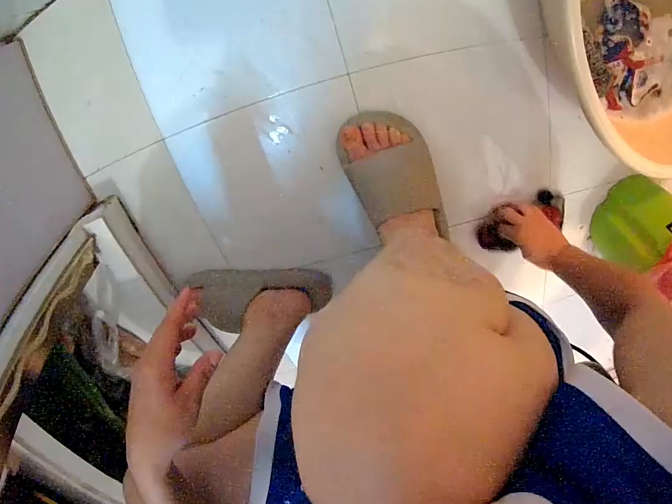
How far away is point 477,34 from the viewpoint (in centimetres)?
45.7

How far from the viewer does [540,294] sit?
2.551 feet

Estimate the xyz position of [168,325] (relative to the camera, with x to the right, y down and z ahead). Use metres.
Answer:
(-0.154, 0.068, 0.321)

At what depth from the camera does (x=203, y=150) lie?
1.841 feet

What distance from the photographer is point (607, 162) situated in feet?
1.898

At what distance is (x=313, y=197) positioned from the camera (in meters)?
0.603

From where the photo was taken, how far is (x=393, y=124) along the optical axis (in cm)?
50.7

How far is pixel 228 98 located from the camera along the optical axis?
511 mm

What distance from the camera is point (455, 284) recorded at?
221mm

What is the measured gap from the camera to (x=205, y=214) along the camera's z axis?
2.044ft

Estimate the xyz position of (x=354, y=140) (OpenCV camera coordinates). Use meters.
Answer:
(0.024, -0.156, 0.516)

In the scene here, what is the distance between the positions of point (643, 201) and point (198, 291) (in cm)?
86.4

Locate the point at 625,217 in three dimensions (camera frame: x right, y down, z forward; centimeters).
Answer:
(54.0, -5.7, 56.1)

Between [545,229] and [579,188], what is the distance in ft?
0.534
